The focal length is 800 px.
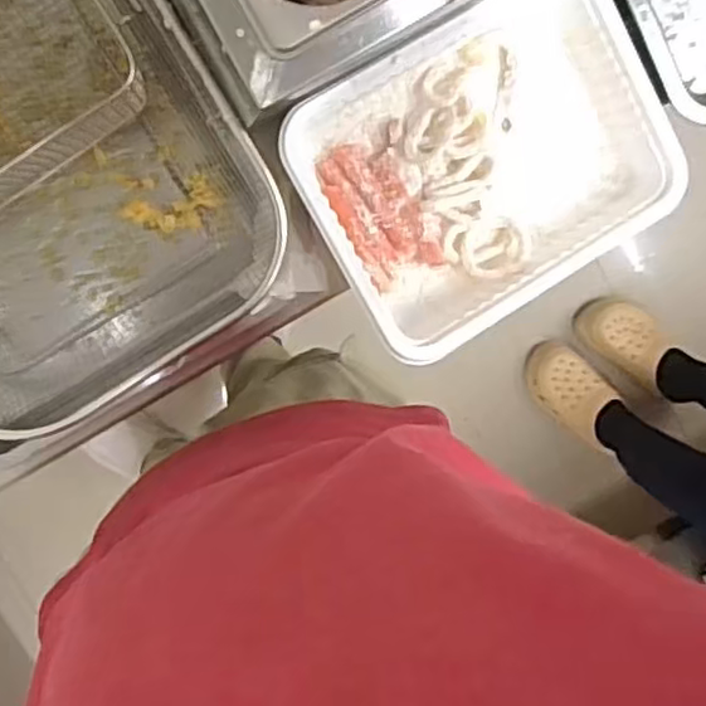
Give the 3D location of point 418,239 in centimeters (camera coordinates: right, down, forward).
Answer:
(4.4, -8.5, 59.3)

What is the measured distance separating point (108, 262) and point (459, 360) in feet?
3.219

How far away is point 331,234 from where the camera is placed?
542 mm

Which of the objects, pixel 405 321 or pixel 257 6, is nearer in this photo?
pixel 257 6

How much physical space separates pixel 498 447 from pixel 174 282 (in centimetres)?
103.0

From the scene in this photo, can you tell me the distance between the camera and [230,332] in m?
0.591

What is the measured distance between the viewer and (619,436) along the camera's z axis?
143.5 cm

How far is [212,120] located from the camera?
53.0 cm

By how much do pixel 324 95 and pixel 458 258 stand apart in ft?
0.538

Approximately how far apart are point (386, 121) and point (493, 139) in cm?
8.7

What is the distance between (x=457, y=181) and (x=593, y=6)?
149 mm

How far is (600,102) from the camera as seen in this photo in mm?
618

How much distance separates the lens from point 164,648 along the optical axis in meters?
0.314

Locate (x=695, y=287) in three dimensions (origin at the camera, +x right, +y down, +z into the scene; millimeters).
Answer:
(618, -129, 1571)

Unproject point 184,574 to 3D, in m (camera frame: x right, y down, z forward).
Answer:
(-0.077, 0.098, 0.357)

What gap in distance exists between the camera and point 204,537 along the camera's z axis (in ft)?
1.255

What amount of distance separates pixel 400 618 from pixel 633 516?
131.9cm

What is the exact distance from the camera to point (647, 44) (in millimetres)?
618

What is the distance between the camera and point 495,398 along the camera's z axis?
1505 millimetres
